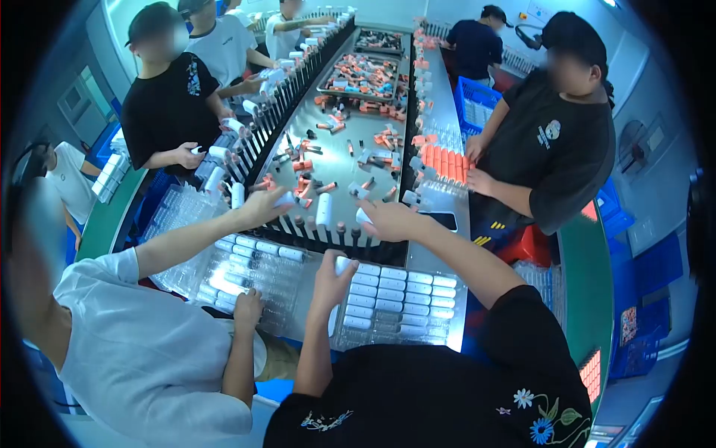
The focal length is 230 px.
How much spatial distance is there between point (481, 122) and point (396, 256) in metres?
1.051

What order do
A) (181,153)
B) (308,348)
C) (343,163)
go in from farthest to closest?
(343,163)
(181,153)
(308,348)

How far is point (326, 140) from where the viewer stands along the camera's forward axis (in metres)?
0.936

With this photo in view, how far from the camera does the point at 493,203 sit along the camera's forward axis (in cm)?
77.2

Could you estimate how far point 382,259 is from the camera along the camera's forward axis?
0.794m

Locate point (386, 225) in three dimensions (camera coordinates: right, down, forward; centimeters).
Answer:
(5.6, -0.3, 43.3)

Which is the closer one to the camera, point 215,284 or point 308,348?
point 308,348

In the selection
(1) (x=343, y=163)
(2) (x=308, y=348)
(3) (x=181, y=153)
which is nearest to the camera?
(2) (x=308, y=348)

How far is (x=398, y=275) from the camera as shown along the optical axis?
26.08 inches

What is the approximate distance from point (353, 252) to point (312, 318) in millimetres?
323

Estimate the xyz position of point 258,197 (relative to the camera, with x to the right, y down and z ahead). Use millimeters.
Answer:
(-218, -65, 475)

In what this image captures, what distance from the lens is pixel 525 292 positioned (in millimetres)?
282

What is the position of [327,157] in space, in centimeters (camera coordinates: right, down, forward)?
(-11.6, -28.0, 89.6)

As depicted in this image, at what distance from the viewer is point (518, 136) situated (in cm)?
58.5

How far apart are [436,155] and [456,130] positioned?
276mm

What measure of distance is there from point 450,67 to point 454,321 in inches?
84.13

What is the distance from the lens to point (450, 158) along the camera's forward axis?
876 millimetres

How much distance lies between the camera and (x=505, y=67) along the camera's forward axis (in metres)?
1.034

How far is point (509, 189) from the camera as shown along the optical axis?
659 mm

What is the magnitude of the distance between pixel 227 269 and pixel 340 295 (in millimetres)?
435

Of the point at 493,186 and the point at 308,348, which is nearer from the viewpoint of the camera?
the point at 308,348

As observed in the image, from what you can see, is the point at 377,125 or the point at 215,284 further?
the point at 377,125

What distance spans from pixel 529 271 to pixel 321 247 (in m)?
1.010
